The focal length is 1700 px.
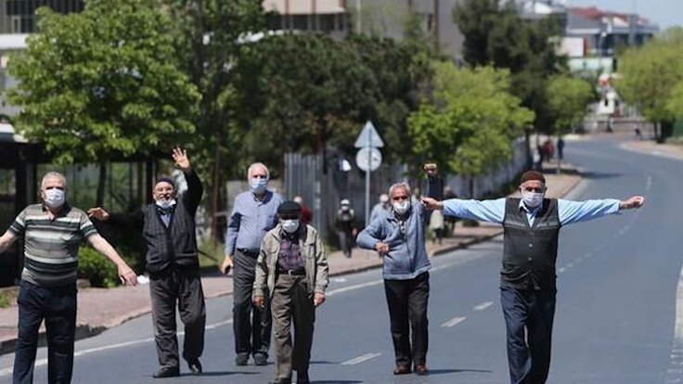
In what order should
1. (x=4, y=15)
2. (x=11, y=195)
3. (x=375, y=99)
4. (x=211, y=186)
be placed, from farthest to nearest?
(x=4, y=15), (x=375, y=99), (x=211, y=186), (x=11, y=195)

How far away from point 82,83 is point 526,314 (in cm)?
2093

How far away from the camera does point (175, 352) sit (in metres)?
15.8

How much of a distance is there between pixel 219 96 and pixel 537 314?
3166 cm

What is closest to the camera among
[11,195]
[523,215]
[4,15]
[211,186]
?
[523,215]

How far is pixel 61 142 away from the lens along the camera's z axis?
3156 centimetres

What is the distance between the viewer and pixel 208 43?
45.2 m

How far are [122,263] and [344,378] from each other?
11.7ft

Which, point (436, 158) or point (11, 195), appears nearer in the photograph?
point (11, 195)

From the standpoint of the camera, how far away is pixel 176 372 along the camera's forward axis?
15.8 meters

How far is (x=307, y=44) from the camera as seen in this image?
178 feet

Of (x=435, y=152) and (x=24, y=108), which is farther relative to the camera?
(x=435, y=152)

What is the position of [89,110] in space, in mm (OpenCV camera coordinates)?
(-4875, -1571, 32938)

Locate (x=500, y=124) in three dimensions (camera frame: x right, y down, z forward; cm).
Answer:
(590, -250, 6316)

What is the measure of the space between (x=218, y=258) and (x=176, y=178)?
2836mm

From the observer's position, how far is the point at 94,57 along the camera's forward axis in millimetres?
33000

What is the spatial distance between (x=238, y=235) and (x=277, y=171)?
3504cm

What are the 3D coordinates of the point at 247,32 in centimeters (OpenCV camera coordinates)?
(-247, -418, 4469)

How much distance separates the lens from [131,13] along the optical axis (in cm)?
3378

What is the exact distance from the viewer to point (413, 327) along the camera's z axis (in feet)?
51.8

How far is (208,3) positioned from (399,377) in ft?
96.9

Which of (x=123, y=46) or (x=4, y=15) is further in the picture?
(x=4, y=15)

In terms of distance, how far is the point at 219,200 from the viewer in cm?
4625
